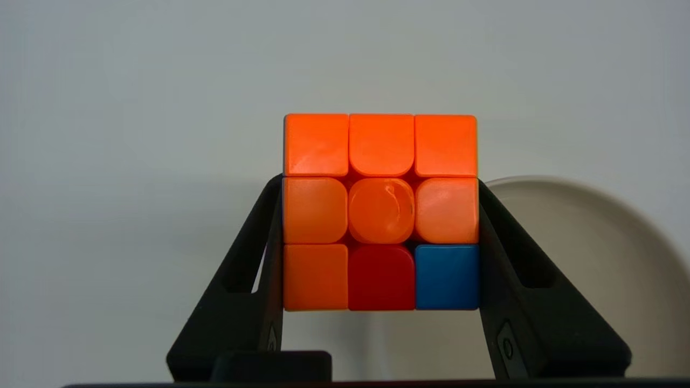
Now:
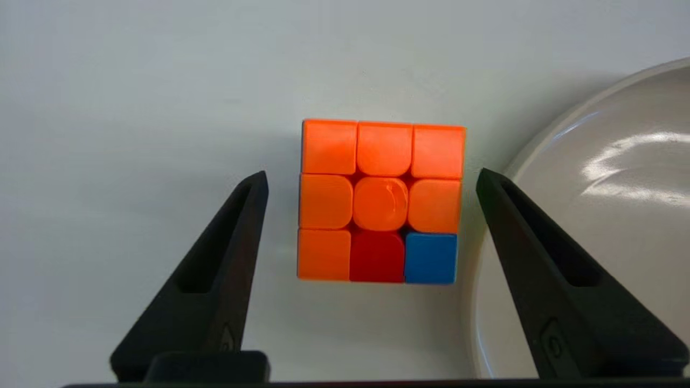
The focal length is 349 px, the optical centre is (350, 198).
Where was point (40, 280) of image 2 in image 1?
[86, 362]
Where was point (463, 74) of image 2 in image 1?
hidden
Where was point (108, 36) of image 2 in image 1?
[128, 194]
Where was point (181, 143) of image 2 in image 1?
[176, 258]
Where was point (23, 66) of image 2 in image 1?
[78, 220]
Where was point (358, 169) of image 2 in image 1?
moved
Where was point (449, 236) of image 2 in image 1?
moved
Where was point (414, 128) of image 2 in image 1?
moved
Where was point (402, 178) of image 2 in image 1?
moved
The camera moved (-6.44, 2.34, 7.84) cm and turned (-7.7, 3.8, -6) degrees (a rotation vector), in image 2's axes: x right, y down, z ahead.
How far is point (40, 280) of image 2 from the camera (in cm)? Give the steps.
In image 1: (86, 362)
Lens distortion: small
Without the rotation = (86, 362) rotated by (7.7, -3.8, 6) degrees = (48, 286)
Shift in x = 48 - 40 = 8 px, too small to triangulate
Depth by eye: about 17.1 cm
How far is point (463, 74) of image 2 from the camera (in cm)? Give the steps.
In image 1: hidden, so can't triangulate
Depth by eye: about 17.5 cm
